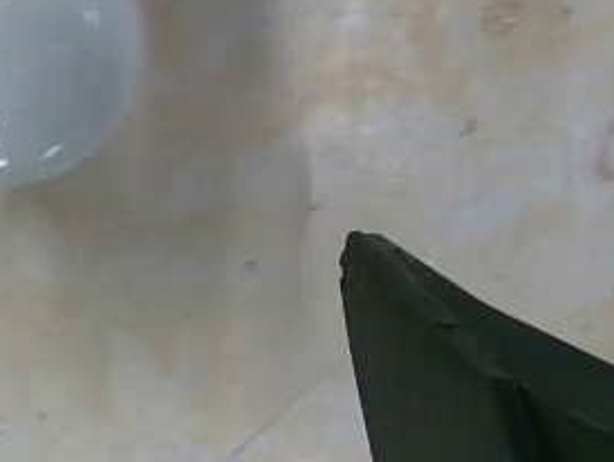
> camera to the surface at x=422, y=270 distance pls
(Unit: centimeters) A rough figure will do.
13
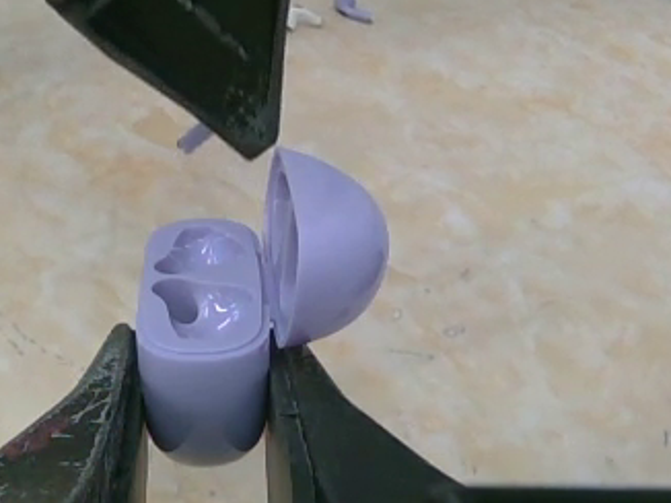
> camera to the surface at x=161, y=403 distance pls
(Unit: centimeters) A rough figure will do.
12
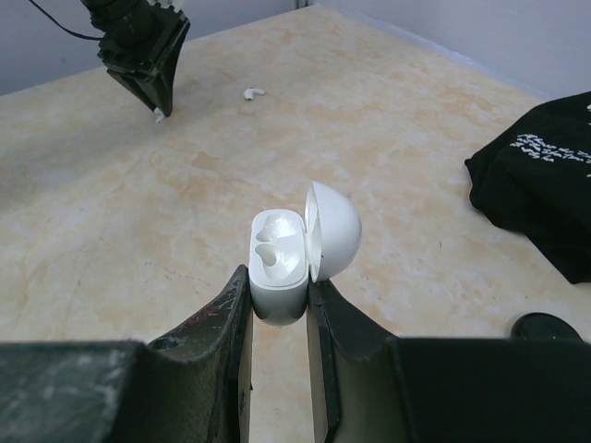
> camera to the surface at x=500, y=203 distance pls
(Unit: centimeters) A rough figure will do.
35
